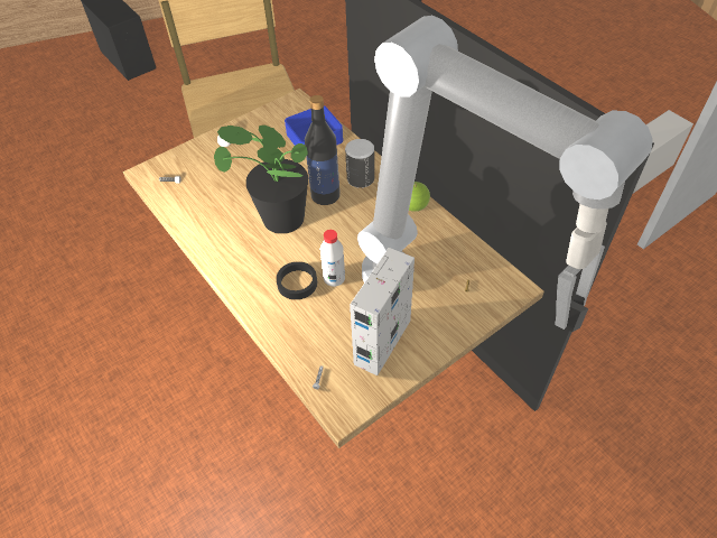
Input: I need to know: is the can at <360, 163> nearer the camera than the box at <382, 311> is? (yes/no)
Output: No.
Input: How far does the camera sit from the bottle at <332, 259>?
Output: 1.40 m.
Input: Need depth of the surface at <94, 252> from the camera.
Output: 2.69 m.
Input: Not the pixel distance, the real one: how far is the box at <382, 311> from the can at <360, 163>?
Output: 0.55 m.
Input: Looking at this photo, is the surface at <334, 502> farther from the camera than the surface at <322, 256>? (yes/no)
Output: Yes.
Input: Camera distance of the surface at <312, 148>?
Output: 1.50 m.
